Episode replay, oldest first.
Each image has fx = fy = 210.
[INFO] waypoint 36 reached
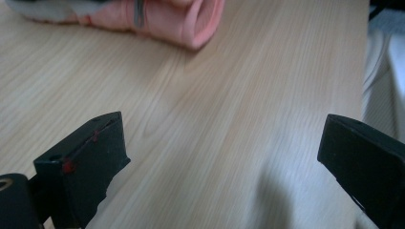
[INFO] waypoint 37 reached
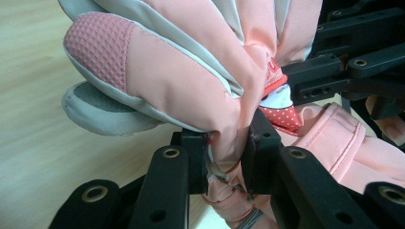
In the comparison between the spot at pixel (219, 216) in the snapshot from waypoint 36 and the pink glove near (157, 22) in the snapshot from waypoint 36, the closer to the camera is the spot at pixel (219, 216) in the snapshot from waypoint 36.
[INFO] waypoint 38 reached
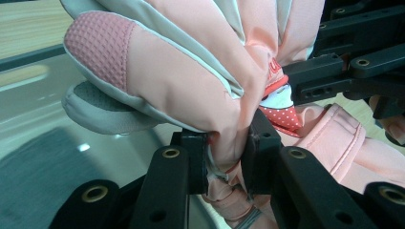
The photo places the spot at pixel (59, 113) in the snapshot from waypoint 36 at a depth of 14 centimetres.
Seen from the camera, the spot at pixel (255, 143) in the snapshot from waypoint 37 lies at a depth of 8 centimetres.
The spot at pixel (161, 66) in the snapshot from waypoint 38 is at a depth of 7 centimetres.
